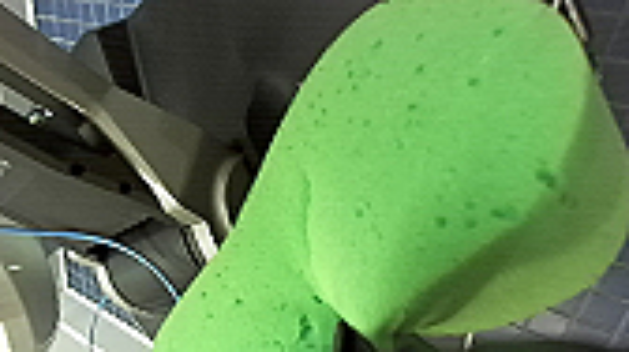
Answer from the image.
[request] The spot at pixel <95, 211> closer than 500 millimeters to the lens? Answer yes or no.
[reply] Yes
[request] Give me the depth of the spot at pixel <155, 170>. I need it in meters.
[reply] 0.213 meters
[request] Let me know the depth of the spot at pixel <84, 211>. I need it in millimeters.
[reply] 225 millimeters
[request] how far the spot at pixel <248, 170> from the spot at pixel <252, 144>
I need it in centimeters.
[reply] 2.2 centimeters
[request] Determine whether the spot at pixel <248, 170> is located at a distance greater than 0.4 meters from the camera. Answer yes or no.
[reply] No
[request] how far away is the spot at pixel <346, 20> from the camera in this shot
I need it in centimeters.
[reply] 24.8 centimeters
